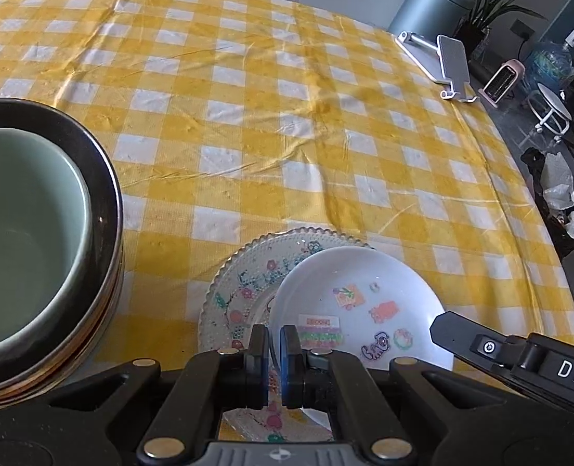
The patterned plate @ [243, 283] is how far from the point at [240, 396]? Approx. 0.121m.
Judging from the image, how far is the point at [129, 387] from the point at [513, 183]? Approx. 0.484m.
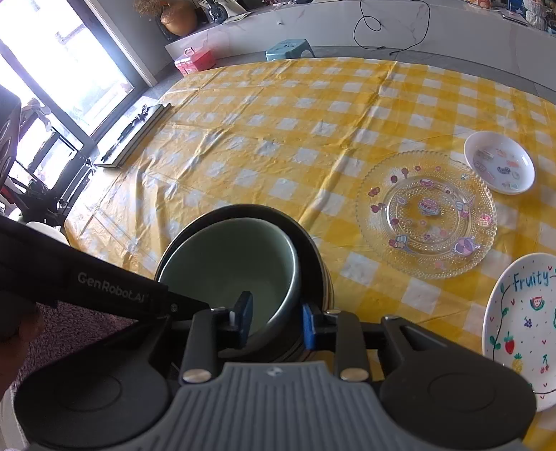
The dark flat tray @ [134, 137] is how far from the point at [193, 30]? Approx. 1.974m.
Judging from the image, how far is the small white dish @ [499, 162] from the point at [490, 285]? Approx. 0.154m.
